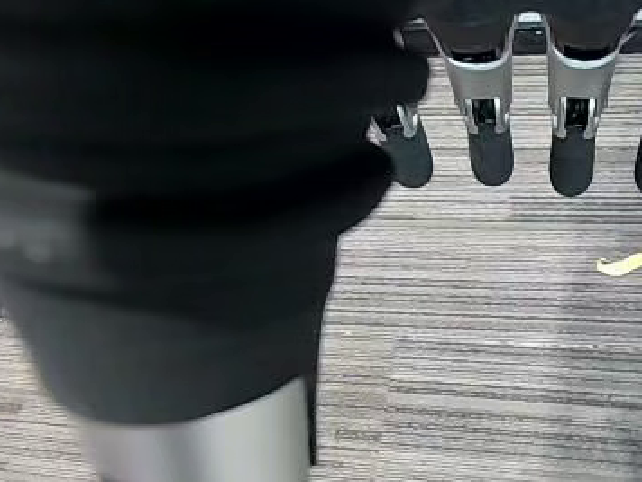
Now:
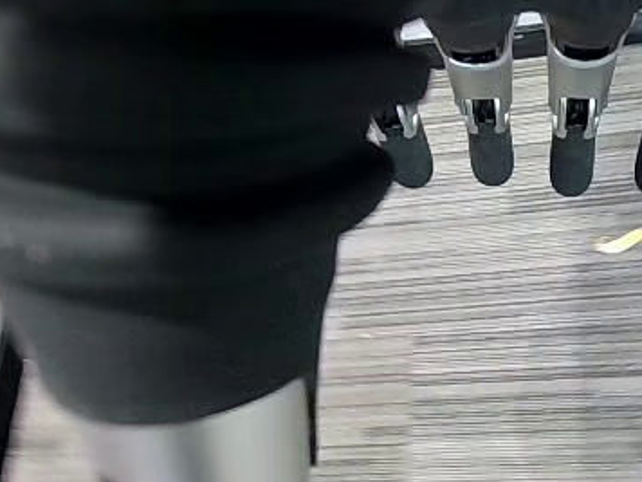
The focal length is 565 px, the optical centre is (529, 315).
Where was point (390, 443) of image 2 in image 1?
[360, 448]
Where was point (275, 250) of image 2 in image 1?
on the gripper
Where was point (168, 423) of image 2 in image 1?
on the gripper
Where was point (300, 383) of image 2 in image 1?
on the gripper
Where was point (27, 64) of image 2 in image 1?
on the gripper
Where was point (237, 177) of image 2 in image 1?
on the gripper
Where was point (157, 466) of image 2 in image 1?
on the gripper
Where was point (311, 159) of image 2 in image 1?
on the gripper
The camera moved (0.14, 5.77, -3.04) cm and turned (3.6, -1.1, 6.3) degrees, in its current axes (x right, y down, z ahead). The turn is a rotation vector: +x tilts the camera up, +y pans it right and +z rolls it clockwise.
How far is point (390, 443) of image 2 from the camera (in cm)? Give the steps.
Match in image 1: (360, 448)
Lens distortion: small
With the camera's turn undone = (360, 448) rotated by (-3.6, 1.1, -6.3) degrees = (387, 503)
Parallax in y = 503 - 443 = 60 px
Pixels from centre = 503 - 315 = 188 px
Depth = (focal length * move down - pixels from centre * move ahead) / parallax = (565 * 5.77 - 188 * (-3.04)) / 60 = (3260.05 - (-571.52)) / 60 = 3831.57 / 60 = 63.9 cm
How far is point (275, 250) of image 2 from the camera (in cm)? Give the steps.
Match in image 1: it moves with the camera, so can't triangulate
Estimated depth: about 6.3 cm
